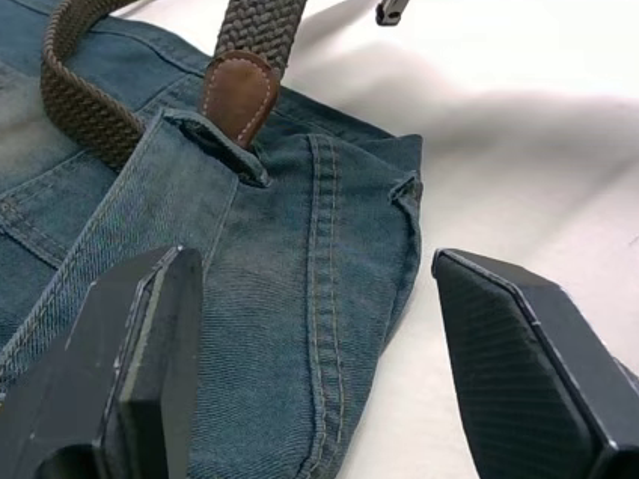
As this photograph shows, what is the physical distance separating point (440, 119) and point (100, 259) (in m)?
0.22

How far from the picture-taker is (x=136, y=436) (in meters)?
0.06

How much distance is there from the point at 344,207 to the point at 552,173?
0.423 feet

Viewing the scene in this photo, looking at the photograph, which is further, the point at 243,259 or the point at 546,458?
the point at 243,259

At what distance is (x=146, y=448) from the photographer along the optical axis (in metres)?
0.06

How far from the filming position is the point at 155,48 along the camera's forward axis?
1.115ft

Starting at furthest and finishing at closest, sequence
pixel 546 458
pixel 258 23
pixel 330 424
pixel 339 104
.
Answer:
pixel 339 104 > pixel 258 23 > pixel 330 424 > pixel 546 458

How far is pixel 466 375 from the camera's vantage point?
8.7 cm

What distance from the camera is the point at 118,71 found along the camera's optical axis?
319mm

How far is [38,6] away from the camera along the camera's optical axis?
0.36 m

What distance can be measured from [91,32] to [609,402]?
361 mm

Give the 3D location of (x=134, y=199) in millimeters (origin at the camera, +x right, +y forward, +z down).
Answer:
(-69, 219, -15)

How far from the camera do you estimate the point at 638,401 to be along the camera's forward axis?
0.06 metres

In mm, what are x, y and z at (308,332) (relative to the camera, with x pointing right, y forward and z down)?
(-4, 210, 33)

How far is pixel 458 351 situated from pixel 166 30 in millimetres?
322

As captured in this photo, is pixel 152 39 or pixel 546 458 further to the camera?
pixel 152 39

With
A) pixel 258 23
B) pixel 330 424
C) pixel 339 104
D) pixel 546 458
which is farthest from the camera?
pixel 339 104

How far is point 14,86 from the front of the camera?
0.982ft

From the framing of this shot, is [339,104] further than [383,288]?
Yes

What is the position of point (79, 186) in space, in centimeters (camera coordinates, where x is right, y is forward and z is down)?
(-10.1, 24.4, -2.3)

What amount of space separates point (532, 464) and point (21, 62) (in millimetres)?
335

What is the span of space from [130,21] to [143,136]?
6.38 inches

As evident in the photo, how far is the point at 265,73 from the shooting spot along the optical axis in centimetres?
25.9
